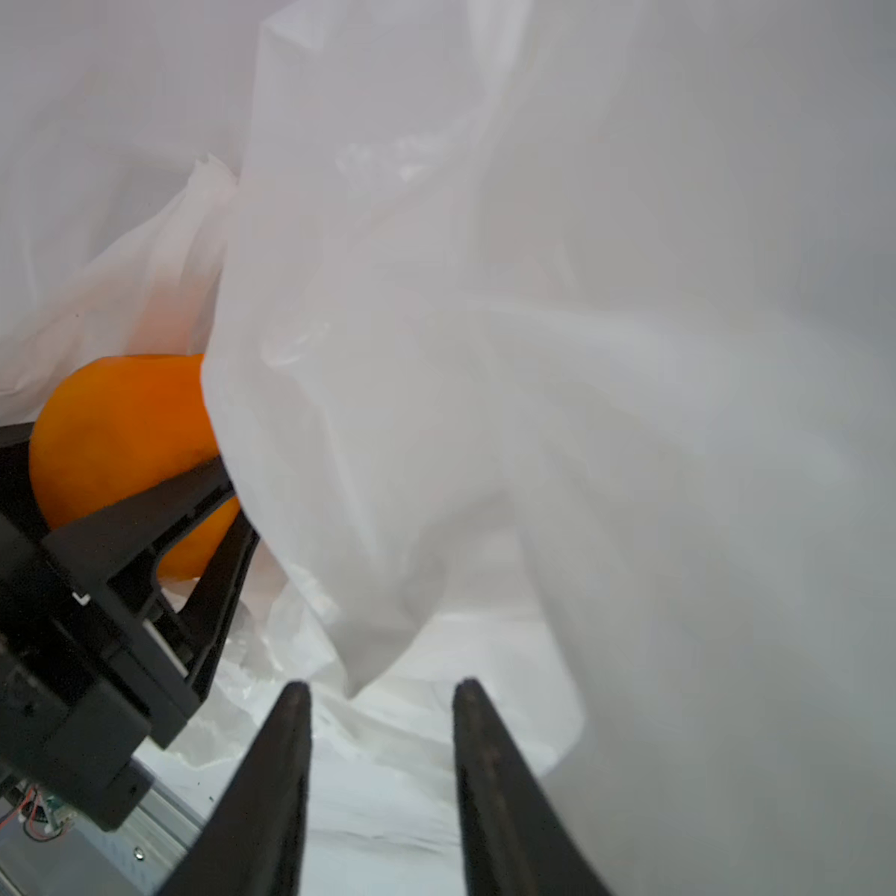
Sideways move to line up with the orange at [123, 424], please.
Roughly 73 millimetres left for the orange at [123, 424].
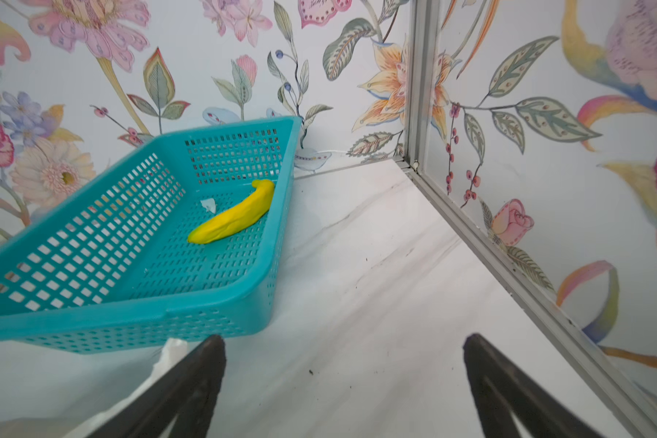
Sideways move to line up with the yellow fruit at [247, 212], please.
Roughly 133 millimetres left for the yellow fruit at [247, 212].
